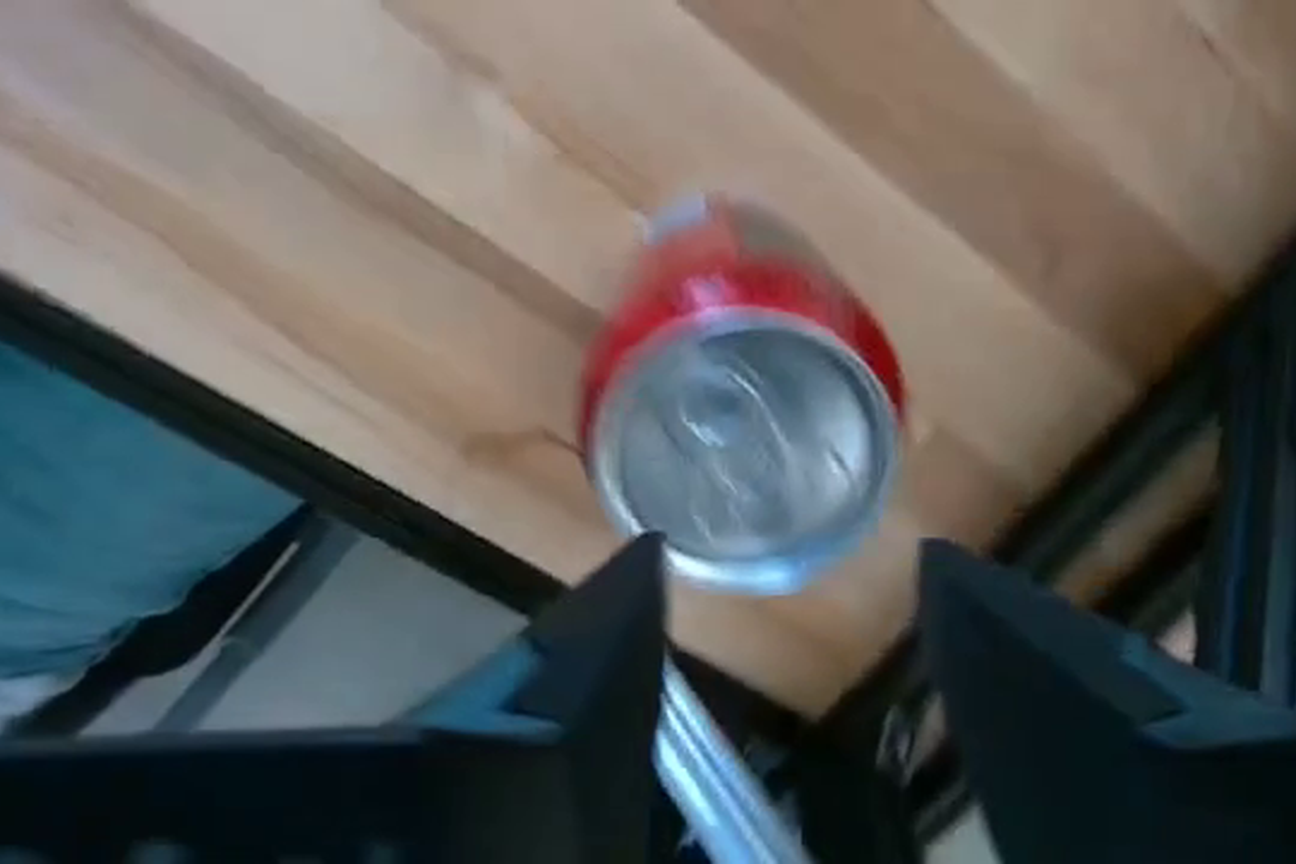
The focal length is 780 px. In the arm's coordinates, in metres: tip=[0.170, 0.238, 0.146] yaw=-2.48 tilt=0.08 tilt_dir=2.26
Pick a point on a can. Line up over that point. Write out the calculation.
Can: at (742, 392)
Going straight down, the gripper lands at: (796, 456)
Offset right in the picture ≈ -0.009 m
Offset up in the picture ≈ 0.012 m
Picture right, in the arm's axes = (cos(yaw), sin(yaw)) = (cos(-2.48), sin(-2.48)) = (-0.789, -0.614)
Picture up, in the arm's axes = (-sin(yaw), cos(yaw)) = (0.614, -0.789)
Move = offset right · picture right + offset up · picture up = -0.009 · (-0.789, -0.614) + 0.012 · (0.614, -0.789) = (0.014, -0.004) m
Target = tip + move = (0.170, 0.238) + (0.014, -0.004) = (0.184, 0.234) m
Length of the move = √(0.014² + (-0.004)²) = 0.015 m
Lined up to begin with (within 0.02 m)? 0.015 < 0.02, so yes
